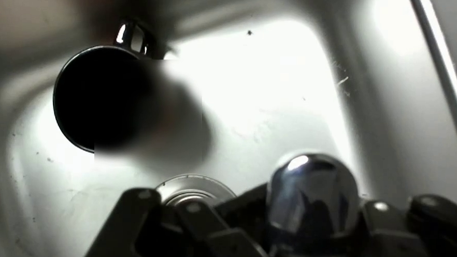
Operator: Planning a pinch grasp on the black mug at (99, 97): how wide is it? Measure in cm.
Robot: 7.0 centimetres or so.
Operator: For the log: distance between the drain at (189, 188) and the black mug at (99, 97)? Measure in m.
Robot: That's roughly 0.144 metres.
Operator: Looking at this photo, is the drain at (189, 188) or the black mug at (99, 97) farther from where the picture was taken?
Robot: The drain, it's more distant.
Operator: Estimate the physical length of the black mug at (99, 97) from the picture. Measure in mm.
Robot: Roughly 116 millimetres.
